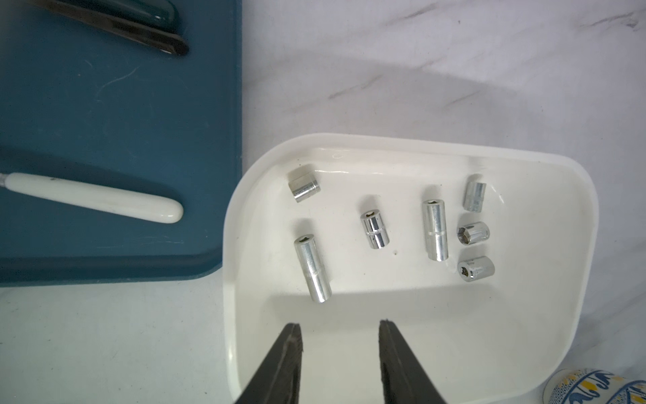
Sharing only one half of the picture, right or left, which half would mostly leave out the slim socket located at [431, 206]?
left
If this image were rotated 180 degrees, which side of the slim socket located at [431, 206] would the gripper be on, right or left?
right
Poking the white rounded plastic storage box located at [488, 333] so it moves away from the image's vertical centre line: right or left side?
left
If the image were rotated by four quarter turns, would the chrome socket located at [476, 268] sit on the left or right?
right
